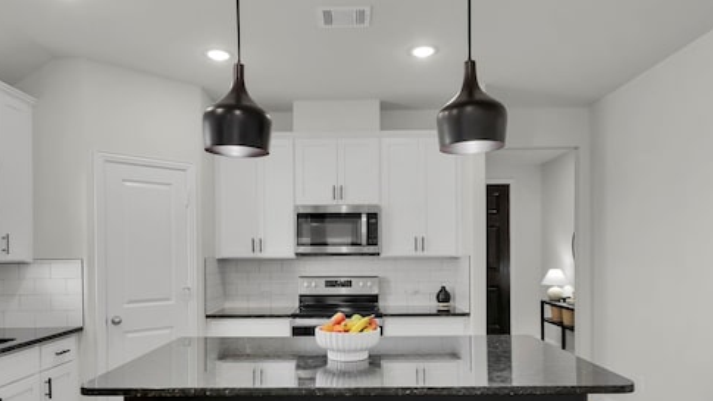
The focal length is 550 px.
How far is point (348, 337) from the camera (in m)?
2.36
